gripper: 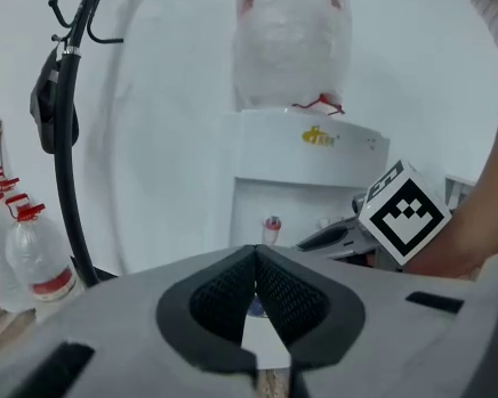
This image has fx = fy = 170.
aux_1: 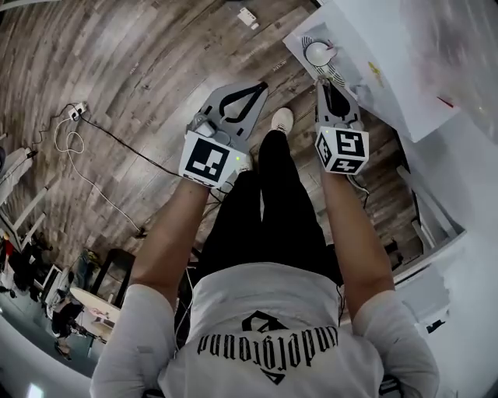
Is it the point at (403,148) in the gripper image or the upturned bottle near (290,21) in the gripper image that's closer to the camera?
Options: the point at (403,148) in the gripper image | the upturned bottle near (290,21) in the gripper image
the upturned bottle near (290,21) in the gripper image

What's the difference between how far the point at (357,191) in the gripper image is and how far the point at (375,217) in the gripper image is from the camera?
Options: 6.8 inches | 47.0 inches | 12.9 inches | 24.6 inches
6.8 inches

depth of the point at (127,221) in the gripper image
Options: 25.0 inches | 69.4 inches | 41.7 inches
25.0 inches

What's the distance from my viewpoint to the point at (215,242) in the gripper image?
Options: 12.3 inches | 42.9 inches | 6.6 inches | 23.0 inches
12.3 inches

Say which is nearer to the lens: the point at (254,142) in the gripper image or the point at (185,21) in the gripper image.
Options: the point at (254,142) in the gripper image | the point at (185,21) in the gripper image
the point at (254,142) in the gripper image

